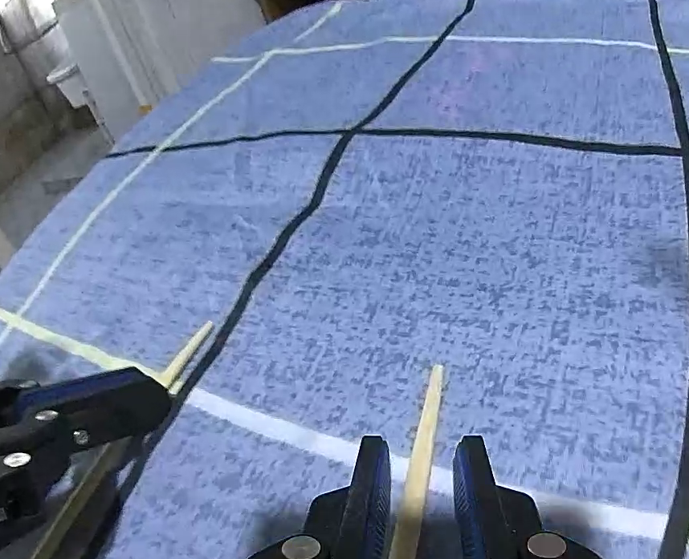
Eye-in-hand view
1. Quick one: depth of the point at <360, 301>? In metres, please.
0.172m
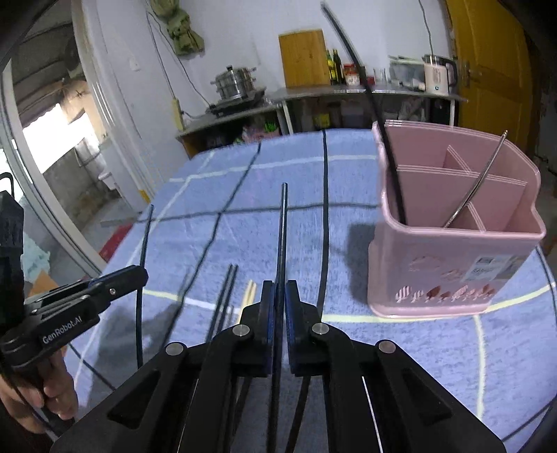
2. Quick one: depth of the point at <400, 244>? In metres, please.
0.110m
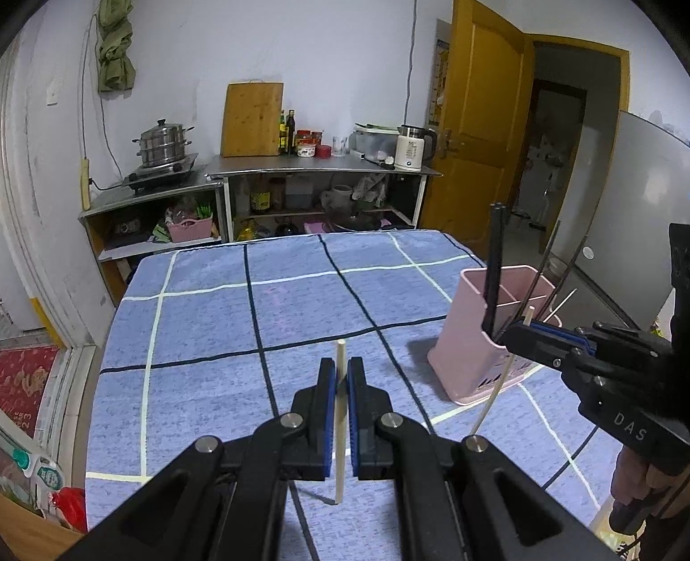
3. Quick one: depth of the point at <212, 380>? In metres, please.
0.290m
